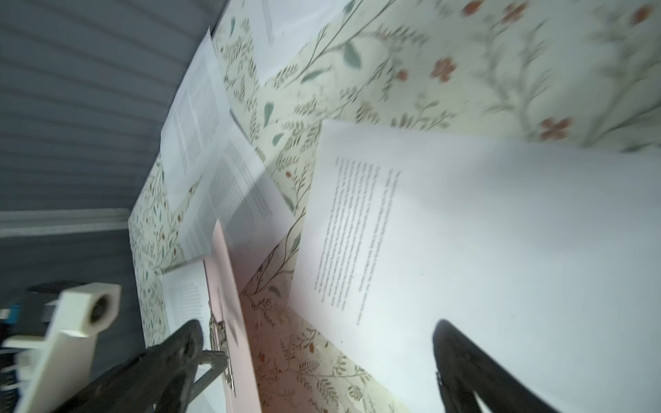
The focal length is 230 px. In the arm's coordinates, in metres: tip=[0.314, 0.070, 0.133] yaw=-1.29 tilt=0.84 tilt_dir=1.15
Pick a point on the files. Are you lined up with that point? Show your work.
Files: pixel (483, 250)
Spot straight below the gripper: (413, 271)
Error right in the image ≈ 0.048 m
Error up in the image ≈ 0.021 m
Image right, in the arm's axes = (cos(yaw), sin(yaw)) = (cos(-1.29), sin(-1.29)) = (0.277, -0.961)
Image up, in the arm's axes = (-sin(yaw), cos(yaw)) = (0.961, 0.277)
Move = error right * image right + error up * image up = 0.048 * (0.277, -0.961) + 0.021 * (0.961, 0.277) = (0.033, -0.040) m
New position = tip + move = (0.314, 0.070) + (0.033, -0.040) = (0.347, 0.030) m
Distance to move = sqrt(0.033^2 + (-0.040)^2) = 0.052 m
Lined up (within 0.02 m)? 0.052 >= 0.02, so no
